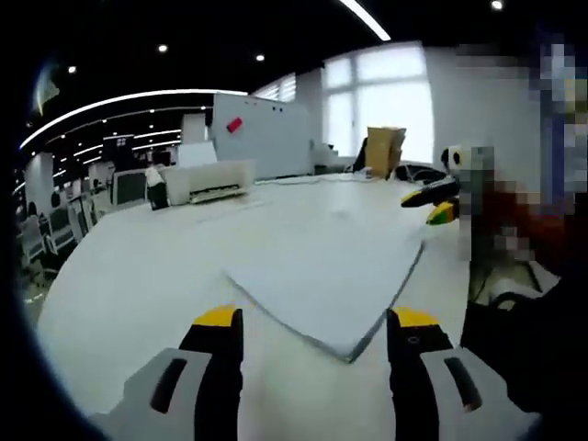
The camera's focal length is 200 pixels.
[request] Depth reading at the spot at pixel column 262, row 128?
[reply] 4.0 feet
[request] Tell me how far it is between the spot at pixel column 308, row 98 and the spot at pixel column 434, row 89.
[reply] 7.0 feet
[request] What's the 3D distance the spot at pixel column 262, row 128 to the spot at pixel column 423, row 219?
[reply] 3.9 feet
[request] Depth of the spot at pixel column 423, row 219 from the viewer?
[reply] 1.5 feet
